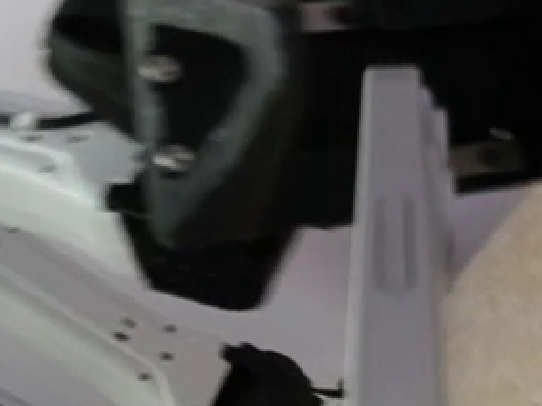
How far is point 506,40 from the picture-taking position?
0.867 ft

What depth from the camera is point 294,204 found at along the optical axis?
0.244 metres

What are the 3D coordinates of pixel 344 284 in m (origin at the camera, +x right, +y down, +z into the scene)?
(0.062, 0.070, 0.826)

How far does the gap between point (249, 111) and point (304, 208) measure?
2.32 inches

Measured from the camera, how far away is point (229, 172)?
0.675 feet

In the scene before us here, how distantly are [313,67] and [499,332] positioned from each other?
1.385 feet

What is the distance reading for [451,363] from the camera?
0.677m

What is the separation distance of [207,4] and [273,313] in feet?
2.135

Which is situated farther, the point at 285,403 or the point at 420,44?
the point at 285,403

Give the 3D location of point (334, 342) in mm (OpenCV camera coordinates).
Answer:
(56, 123, 851)

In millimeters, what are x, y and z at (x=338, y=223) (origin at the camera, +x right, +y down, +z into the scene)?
(17, 5, 249)

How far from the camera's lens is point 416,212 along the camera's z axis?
0.345 ft

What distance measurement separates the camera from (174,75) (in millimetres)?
230

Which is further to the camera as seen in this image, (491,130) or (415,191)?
(491,130)

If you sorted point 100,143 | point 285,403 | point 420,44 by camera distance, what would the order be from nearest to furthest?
1. point 420,44
2. point 100,143
3. point 285,403

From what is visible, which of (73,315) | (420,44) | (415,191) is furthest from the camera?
(73,315)

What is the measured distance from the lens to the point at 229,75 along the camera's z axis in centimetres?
23.1

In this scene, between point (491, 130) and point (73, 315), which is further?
point (73, 315)

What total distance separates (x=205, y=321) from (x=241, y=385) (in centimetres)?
25.4

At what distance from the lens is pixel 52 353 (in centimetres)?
55.3

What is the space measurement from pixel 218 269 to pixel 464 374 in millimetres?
321

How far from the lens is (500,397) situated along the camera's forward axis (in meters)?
0.583

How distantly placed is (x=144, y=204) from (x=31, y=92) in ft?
1.321
